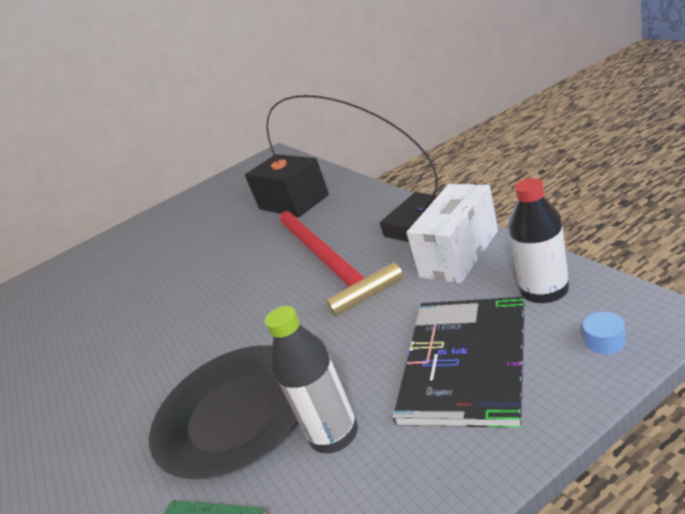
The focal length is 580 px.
**Question:** What's the range from the camera to the box at (x=453, y=232)? Roughly is fine.
**Answer:** The camera is 74 cm from the box at (x=453, y=232).

**Question:** What's the range from the camera to the plate at (x=221, y=417)? Roughly is fine.
**Answer:** The camera is 69 cm from the plate at (x=221, y=417).

**Question:** What's the range from the camera to the bottle at (x=537, y=244)? Roughly is fine.
**Answer:** The camera is 65 cm from the bottle at (x=537, y=244).

**Question:** What's the range from the camera to the point at (x=391, y=269)? Roughly is fine.
**Answer:** The camera is 80 cm from the point at (x=391, y=269).

**Question:** What's the range from the camera to the point at (x=99, y=108)? Roughly is fine.
**Answer:** The camera is 261 cm from the point at (x=99, y=108).

**Question:** What's the range from the camera to the point at (x=108, y=26)? Roughly is fine.
**Answer:** The camera is 252 cm from the point at (x=108, y=26).

